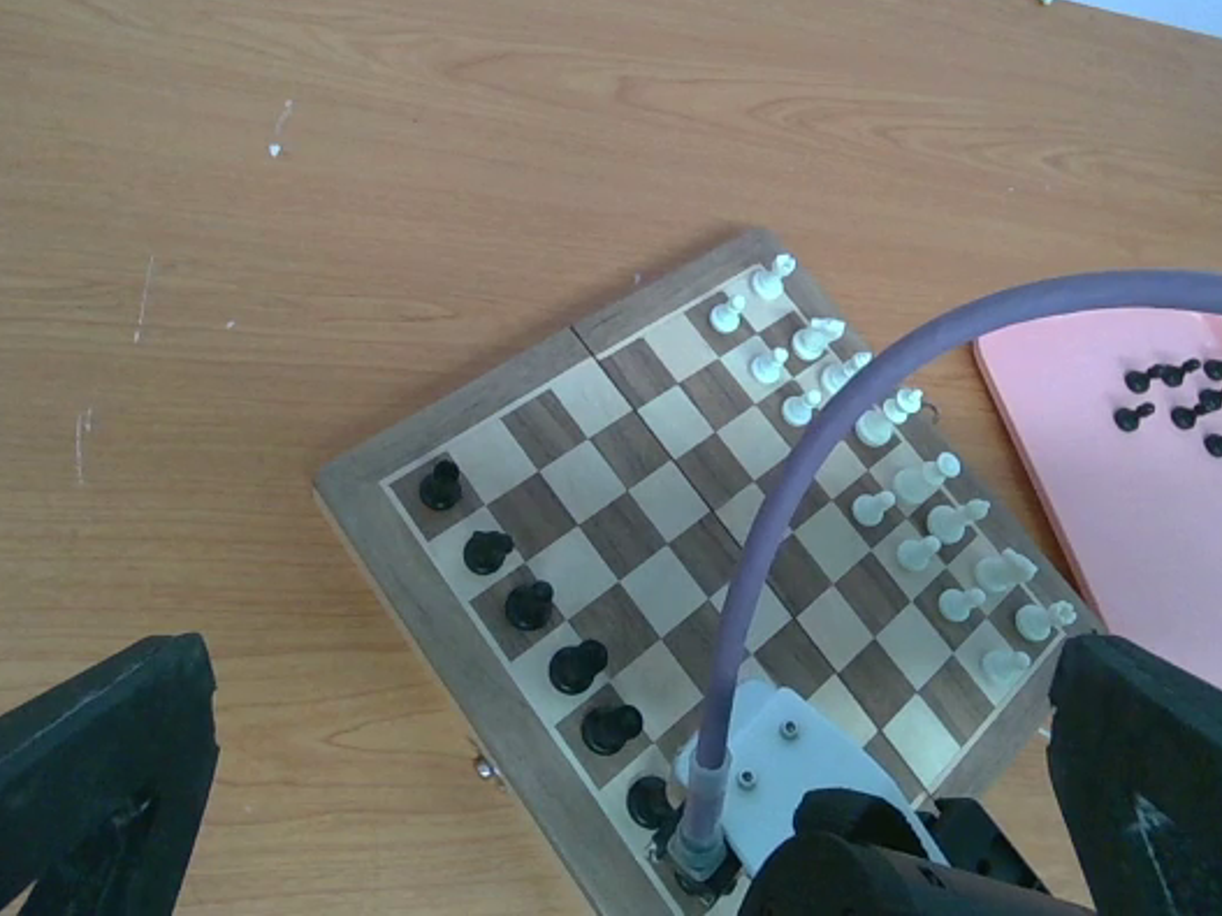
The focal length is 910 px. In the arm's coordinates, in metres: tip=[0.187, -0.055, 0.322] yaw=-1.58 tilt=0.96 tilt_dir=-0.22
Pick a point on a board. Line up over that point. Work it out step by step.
Board: at (627, 446)
Spot straight below the gripper: (403, 808)
Offset right in the image ≈ 0.085 m
Offset up in the image ≈ 0.156 m
Image right, in the arm's axes = (cos(yaw), sin(yaw)) = (cos(-1.58), sin(-1.58)) = (-0.009, -1.000)
Image up, in the arm's axes = (-sin(yaw), cos(yaw)) = (1.000, -0.009)
Move = offset right × image right + offset up × image up = 0.085 × (-0.009, -1.000) + 0.156 × (1.000, -0.009) = (0.155, -0.086) m
Target = tip + move = (0.187, -0.055) + (0.155, -0.086) = (0.342, -0.141) m
Distance to move = √(0.155² + (-0.086)²) = 0.177 m
Already lined up (within 0.02 m)? 0.177 ≥ 0.02, so no
